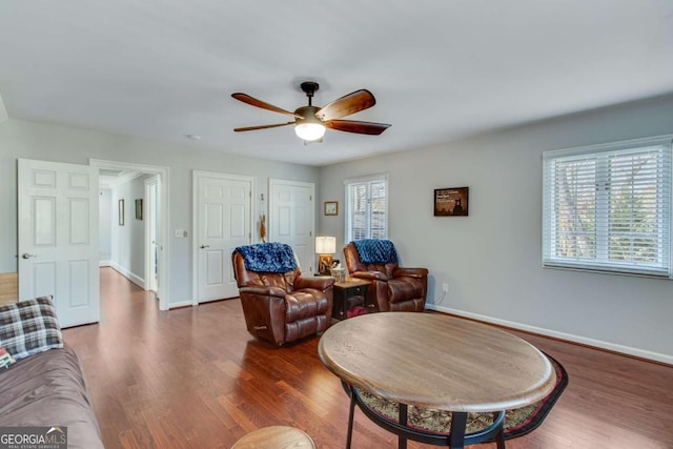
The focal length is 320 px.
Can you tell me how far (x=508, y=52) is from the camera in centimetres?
207

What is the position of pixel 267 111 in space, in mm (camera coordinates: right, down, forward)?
(-663, -1084, 3111)

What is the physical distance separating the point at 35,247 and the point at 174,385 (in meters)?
2.45

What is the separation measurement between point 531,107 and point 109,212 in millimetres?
9688

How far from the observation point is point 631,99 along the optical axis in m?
2.81

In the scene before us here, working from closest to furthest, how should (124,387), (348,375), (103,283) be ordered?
(348,375), (124,387), (103,283)

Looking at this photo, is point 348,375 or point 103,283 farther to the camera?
point 103,283

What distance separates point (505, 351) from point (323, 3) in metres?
1.90

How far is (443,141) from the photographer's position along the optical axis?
4320 mm

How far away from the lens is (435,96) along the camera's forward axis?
2.79 m

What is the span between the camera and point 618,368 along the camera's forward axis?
275 cm

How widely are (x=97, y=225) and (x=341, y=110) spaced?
3392mm

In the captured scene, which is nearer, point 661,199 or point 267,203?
point 661,199

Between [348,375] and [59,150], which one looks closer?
[348,375]

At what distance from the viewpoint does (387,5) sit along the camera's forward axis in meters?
1.63

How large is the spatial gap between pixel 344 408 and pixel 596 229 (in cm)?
294

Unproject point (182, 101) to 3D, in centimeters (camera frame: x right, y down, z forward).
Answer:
(-139, -111, 291)

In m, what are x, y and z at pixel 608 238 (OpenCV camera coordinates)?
(2.61, 0.13, 3.10)

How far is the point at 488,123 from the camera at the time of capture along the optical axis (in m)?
3.52

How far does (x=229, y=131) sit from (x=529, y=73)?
10.2 feet

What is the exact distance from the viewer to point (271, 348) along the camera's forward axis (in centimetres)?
318

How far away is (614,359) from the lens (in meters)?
2.93

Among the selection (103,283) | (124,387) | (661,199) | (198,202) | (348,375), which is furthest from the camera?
(103,283)
